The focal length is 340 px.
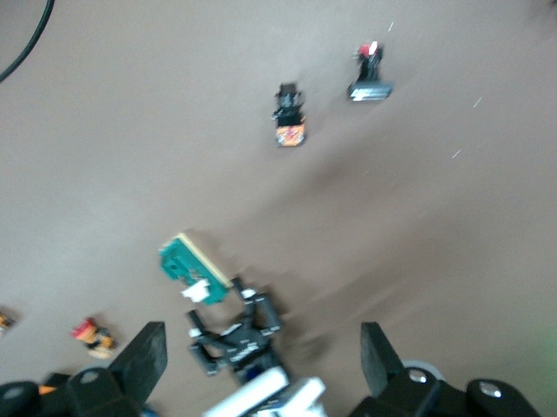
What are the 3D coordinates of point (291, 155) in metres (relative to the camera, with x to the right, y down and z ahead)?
(0.014, -0.076, 0.467)

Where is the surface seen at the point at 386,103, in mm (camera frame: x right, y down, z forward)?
(137, -137, 432)

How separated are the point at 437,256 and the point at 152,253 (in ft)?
1.460

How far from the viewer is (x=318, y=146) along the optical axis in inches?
18.11

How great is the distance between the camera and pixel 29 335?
0.642 metres

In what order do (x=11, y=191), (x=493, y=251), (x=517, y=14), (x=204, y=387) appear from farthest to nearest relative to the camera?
(x=204, y=387) > (x=11, y=191) > (x=493, y=251) > (x=517, y=14)

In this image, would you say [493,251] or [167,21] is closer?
[167,21]

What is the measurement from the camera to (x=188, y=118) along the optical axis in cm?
46.2

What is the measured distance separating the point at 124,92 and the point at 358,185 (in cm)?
34.6

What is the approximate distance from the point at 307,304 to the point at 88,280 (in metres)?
0.380

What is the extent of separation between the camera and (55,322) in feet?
2.044

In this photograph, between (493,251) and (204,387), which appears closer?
(493,251)

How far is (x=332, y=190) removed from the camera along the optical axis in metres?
0.481

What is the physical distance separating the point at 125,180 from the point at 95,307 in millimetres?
262

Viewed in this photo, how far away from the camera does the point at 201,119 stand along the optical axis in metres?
0.461

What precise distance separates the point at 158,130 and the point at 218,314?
31.6 centimetres

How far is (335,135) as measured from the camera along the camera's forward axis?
0.452 meters

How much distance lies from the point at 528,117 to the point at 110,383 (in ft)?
1.691

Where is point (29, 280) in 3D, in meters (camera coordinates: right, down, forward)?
(-0.446, 0.125, 0.591)

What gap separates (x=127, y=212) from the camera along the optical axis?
0.522 metres

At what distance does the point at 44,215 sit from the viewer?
53.9 cm

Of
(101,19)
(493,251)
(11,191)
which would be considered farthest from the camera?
(11,191)

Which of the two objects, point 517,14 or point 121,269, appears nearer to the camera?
point 517,14
